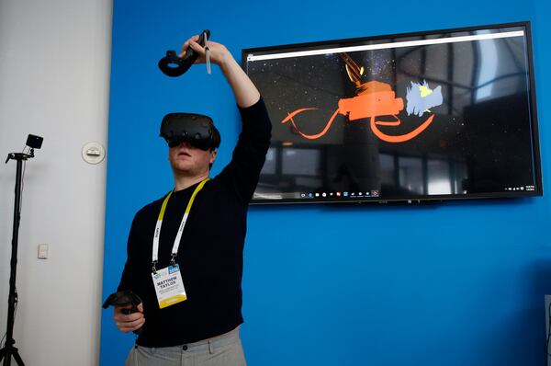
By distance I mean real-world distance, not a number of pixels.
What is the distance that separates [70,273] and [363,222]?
2.00 metres

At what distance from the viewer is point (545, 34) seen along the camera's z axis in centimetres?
209

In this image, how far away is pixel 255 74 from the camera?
2.34 m

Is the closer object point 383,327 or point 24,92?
point 383,327

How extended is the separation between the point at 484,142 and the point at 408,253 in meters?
0.72

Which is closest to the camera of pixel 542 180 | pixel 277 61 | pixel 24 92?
pixel 542 180

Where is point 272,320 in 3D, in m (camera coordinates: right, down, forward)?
(-0.02, 0.80, 2.21)

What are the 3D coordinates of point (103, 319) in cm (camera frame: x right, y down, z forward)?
(-109, 86, 241)

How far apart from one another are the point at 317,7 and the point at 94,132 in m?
1.75

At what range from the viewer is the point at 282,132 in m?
2.27

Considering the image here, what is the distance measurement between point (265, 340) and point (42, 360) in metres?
1.57

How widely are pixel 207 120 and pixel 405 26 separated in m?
1.59

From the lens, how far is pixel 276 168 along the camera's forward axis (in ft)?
7.40

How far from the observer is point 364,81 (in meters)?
2.18

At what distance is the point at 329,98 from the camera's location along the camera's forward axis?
2221mm

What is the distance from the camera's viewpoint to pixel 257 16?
2.45 metres

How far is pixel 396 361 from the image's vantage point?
2062 millimetres

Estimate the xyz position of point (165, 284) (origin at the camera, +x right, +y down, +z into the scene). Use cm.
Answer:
(-34, 31, 116)

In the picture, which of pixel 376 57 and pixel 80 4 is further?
pixel 80 4

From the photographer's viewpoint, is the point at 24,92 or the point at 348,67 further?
the point at 24,92

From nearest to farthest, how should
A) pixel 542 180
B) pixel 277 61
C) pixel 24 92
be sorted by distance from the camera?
1. pixel 542 180
2. pixel 277 61
3. pixel 24 92

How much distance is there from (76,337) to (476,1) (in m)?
3.25

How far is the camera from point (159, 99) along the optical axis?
2531 mm
